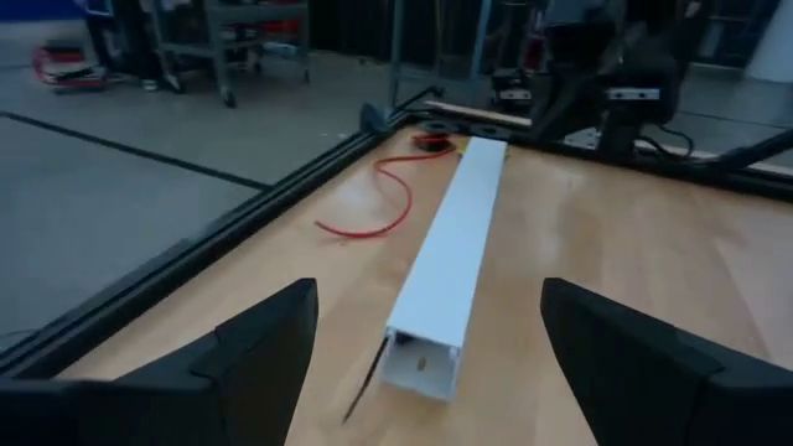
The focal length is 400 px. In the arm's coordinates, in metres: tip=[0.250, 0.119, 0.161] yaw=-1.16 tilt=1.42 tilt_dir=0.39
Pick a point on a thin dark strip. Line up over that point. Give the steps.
Thin dark strip: at (359, 395)
Going straight down, the gripper lands: below the image
Offset right in the image ≈ -0.024 m
Offset up in the image ≈ 0.097 m
Image right, in the arm's axes = (cos(yaw), sin(yaw)) = (cos(-1.16), sin(-1.16)) = (0.399, -0.917)
Image up, in the arm's axes = (-sin(yaw), cos(yaw)) = (0.917, 0.399)
Move = offset right × image right + offset up × image up = -0.024 × (0.399, -0.917) + 0.097 × (0.917, 0.399) = (0.079, 0.061) m
Goal = tip + move = (0.250, 0.119) + (0.079, 0.061) = (0.329, 0.180) m
Length of the move = √(0.079² + 0.061²) = 0.100 m
Lined up already (within 0.02 m)? 0.100 ≥ 0.02, so no
